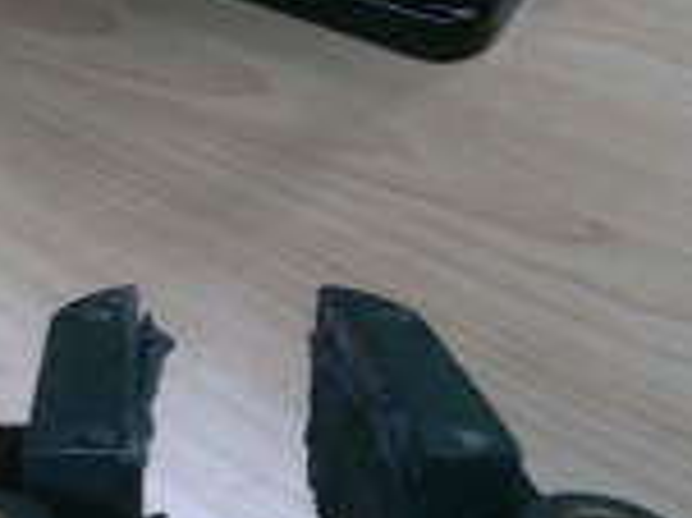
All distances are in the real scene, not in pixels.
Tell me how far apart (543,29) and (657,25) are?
2.5 centimetres

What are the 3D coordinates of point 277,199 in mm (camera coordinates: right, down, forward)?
(-16, -13, 226)

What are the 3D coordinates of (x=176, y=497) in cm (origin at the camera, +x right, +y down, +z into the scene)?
(-3.2, 4.6, 18.6)

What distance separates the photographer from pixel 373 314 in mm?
99

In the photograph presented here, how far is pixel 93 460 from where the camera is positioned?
72 mm

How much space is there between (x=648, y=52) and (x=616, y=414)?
0.094m

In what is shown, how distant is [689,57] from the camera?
0.811ft

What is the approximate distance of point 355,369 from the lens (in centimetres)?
9.2

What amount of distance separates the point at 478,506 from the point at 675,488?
12.2 centimetres

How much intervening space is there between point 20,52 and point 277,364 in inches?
4.62

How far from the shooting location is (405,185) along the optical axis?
0.228 metres

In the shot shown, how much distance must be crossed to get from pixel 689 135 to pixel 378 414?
0.554 ft

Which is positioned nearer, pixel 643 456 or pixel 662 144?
pixel 643 456

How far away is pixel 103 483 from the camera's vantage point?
0.236 feet

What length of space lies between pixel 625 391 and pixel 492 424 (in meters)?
0.125

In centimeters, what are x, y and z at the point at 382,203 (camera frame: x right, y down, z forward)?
(0.7, -1.2, 22.5)

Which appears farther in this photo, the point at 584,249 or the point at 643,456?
the point at 584,249

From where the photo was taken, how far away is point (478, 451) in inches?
3.03

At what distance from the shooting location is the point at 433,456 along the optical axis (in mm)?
76

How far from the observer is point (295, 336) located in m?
0.206
